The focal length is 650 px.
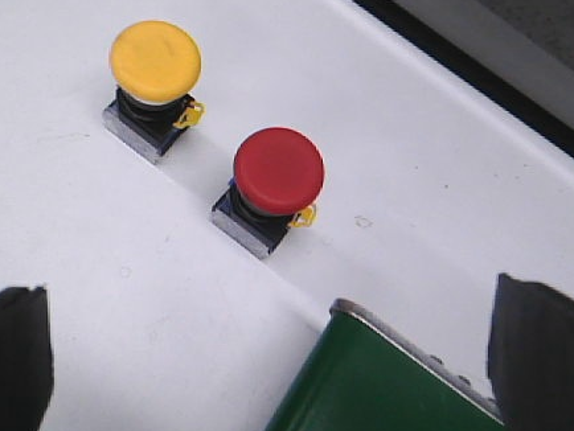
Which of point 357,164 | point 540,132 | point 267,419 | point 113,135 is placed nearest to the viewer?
point 267,419

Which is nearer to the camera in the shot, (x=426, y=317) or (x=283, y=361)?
(x=283, y=361)

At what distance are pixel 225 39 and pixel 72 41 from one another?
0.084m

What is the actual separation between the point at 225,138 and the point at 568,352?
27.6 cm

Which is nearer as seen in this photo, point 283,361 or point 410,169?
point 283,361

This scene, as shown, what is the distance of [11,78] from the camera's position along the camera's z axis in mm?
327

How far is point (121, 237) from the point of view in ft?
1.039

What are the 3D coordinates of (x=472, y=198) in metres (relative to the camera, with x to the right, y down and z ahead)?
(0.105, -0.010, 0.370)

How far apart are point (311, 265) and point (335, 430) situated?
4.05 inches

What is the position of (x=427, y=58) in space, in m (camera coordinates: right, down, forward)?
(0.086, -0.096, 0.394)

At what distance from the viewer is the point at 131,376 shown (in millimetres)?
298

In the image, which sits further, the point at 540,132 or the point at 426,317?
the point at 540,132

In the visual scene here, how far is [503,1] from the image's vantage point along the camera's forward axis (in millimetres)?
333

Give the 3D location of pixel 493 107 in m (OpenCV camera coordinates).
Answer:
(0.125, -0.066, 0.395)

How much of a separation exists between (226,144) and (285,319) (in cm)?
9.7

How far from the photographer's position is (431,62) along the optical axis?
1.292 feet

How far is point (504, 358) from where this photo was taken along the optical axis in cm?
10.4

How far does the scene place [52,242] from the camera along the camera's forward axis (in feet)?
1.008

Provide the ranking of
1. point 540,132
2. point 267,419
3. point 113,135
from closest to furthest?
point 267,419 → point 113,135 → point 540,132

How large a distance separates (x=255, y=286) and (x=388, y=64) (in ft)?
0.525

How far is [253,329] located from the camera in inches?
12.49

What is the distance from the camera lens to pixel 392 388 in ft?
0.839

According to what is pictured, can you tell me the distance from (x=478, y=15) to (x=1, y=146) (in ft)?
0.854
